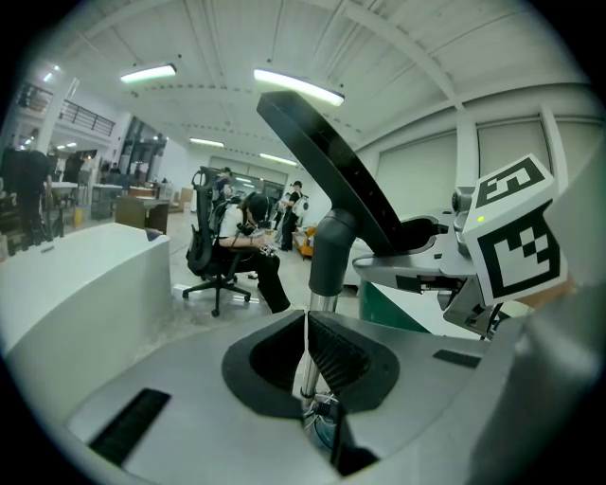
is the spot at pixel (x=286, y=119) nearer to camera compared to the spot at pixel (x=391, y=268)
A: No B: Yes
B
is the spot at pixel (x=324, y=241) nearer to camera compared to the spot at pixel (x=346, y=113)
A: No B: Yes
B
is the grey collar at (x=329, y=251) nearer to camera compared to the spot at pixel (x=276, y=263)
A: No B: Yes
B
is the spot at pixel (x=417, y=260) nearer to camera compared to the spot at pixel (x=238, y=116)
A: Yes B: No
A
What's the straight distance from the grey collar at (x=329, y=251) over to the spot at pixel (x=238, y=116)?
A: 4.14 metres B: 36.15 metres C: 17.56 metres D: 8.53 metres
A
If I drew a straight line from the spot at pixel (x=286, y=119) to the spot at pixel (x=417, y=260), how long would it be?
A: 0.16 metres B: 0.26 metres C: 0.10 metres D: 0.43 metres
A
